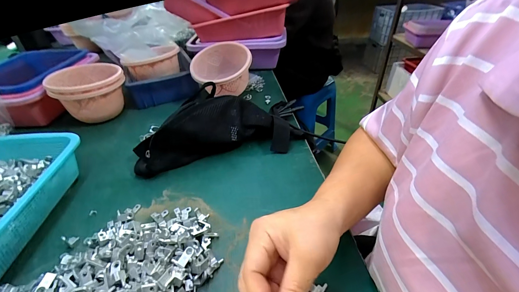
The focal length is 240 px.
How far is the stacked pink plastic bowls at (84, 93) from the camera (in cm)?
61.2
